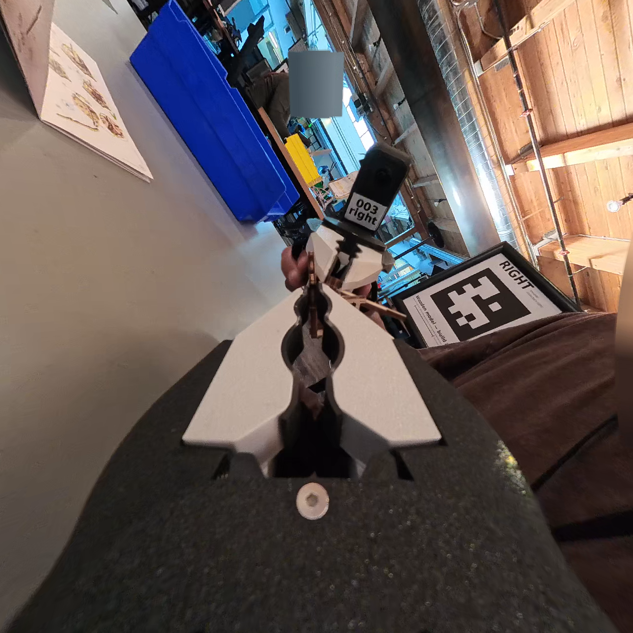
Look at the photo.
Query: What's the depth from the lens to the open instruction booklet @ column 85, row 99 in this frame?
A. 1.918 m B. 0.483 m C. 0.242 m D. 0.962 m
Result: C. 0.242 m
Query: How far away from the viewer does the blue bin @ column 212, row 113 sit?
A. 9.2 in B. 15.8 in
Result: B. 15.8 in
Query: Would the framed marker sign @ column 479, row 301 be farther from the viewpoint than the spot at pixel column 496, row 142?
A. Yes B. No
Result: B. No
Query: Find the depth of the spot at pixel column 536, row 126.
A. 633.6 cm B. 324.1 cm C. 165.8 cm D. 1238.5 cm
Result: B. 324.1 cm
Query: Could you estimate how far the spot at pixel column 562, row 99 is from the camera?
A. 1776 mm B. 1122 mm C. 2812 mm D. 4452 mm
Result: C. 2812 mm
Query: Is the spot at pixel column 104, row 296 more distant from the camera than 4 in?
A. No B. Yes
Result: B. Yes
